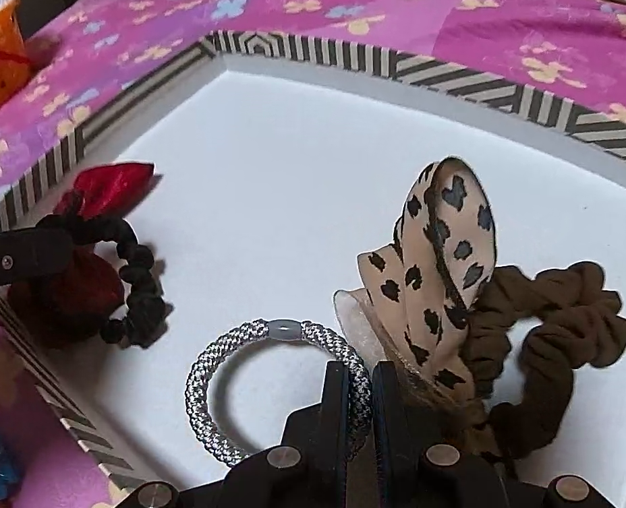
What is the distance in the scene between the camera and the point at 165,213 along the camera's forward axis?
20.6cm

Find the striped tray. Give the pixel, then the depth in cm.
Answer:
[481,80], 18.6 cm

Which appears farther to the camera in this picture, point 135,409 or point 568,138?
point 568,138

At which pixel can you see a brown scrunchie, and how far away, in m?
(550, 337), 0.109 m

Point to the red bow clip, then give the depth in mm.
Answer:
[110, 188], 203 mm

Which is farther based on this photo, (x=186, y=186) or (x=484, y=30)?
(x=484, y=30)

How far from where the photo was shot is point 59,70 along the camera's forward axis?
42.0cm

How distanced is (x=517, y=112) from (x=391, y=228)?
9.3cm

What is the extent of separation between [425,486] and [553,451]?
0.239 feet

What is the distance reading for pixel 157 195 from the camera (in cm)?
21.6

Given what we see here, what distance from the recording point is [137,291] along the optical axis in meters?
0.17

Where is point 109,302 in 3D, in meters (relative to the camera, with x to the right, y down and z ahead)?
(-0.092, 0.021, 0.171)

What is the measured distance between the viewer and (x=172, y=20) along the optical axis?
43.1cm

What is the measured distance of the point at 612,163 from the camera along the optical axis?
0.17 meters

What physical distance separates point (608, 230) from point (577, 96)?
0.13 m

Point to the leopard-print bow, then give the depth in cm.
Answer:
[442,263], 11.0 cm

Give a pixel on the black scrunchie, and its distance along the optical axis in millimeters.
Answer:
(138, 289), 167 millimeters

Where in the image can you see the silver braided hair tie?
[272,387]

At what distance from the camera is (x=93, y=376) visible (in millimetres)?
154

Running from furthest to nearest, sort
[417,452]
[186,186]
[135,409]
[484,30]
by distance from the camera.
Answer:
[484,30]
[186,186]
[135,409]
[417,452]

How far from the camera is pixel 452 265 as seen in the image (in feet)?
0.36

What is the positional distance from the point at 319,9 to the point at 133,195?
28.5cm

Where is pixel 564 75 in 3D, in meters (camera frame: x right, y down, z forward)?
(0.182, -0.135, 0.246)
